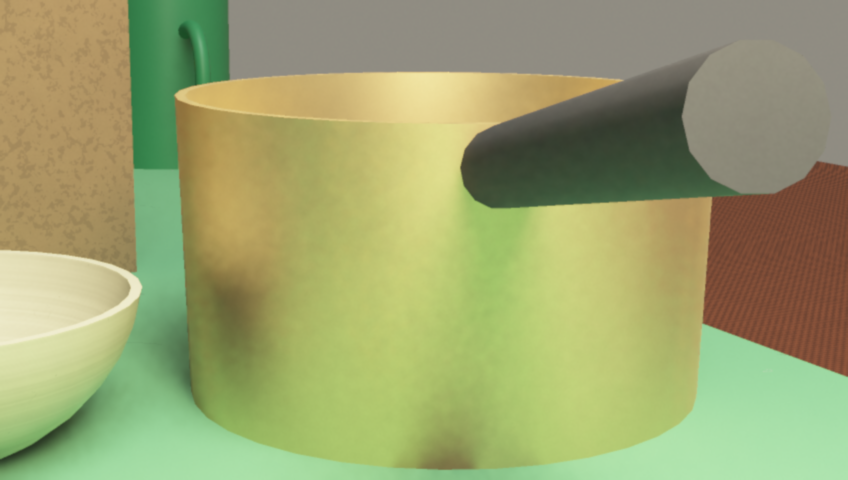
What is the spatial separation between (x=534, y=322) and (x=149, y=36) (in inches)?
23.00

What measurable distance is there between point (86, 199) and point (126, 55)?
2.53 inches

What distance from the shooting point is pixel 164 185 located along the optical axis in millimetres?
848

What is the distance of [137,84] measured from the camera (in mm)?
903

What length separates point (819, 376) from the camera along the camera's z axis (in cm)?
46.5

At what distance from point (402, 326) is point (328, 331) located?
2.1 cm

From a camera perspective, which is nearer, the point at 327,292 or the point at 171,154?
the point at 327,292

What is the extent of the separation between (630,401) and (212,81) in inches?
22.97

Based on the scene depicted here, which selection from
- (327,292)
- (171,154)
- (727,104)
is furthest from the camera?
(171,154)

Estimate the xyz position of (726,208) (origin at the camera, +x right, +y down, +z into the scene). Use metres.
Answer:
(1.108, -0.115, 5.059)

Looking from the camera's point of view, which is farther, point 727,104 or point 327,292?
point 327,292

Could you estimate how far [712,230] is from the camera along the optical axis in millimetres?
4639

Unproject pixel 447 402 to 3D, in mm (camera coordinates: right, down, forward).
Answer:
(6, 44, 373)

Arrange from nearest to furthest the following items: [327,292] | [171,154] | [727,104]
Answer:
[727,104]
[327,292]
[171,154]

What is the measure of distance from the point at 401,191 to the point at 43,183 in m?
0.271

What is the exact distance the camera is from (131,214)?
1.991 ft

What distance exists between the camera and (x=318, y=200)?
0.368m

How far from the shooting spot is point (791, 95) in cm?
19.4

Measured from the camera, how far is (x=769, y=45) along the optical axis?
0.193 metres

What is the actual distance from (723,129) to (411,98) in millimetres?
333

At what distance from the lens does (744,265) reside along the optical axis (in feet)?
13.465

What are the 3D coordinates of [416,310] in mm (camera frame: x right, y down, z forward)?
(-2, 19, 367)

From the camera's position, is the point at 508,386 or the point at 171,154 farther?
the point at 171,154
